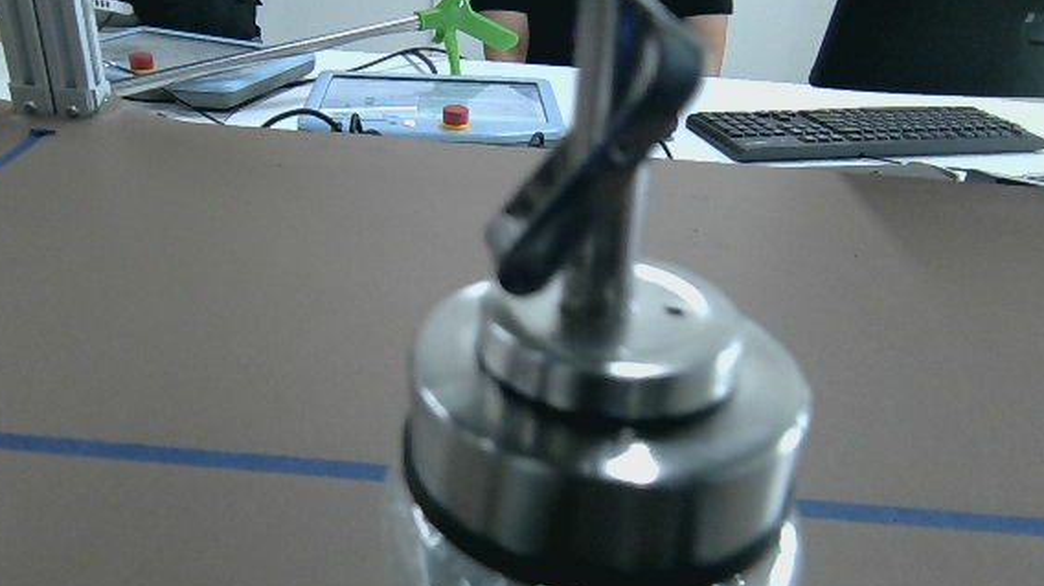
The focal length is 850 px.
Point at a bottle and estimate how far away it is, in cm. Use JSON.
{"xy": [596, 552], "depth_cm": 9.5}
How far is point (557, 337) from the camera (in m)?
0.10
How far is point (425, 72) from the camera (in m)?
1.17
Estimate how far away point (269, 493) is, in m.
0.32
